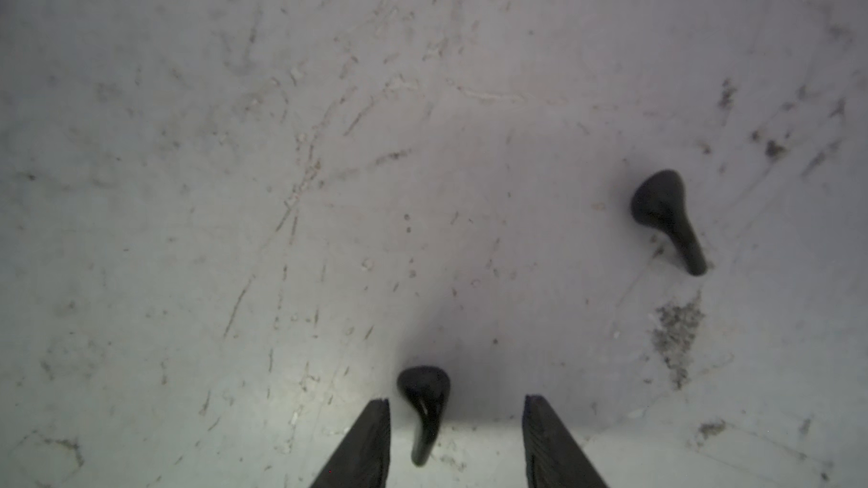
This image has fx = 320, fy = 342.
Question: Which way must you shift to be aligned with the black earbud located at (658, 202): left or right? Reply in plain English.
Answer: In the photo, the black earbud located at (658, 202) is found to the right of the gripper.

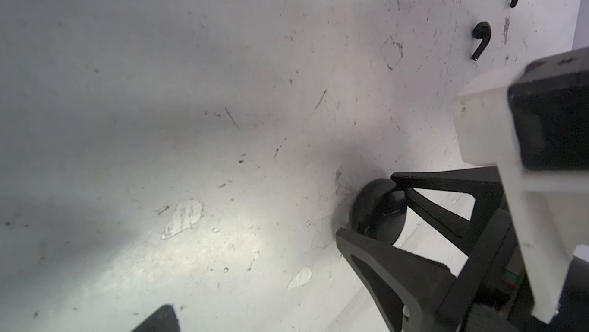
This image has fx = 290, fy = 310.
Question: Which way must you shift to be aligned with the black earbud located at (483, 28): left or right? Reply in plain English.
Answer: In the photo, the black earbud located at (483, 28) is found to the right of the gripper.

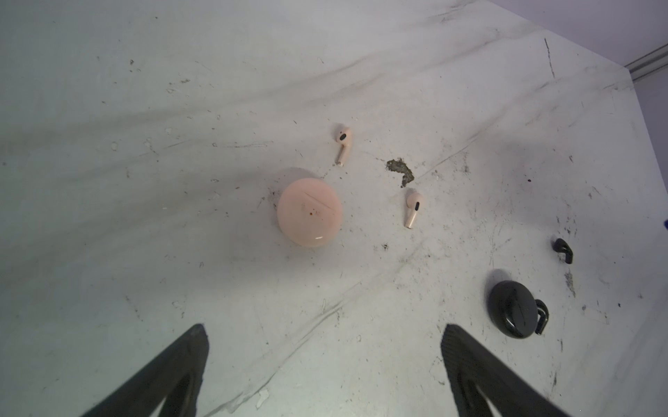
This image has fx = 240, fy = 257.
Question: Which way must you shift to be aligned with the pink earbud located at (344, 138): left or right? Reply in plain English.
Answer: In the photo, the pink earbud located at (344, 138) is found to the right of the gripper.

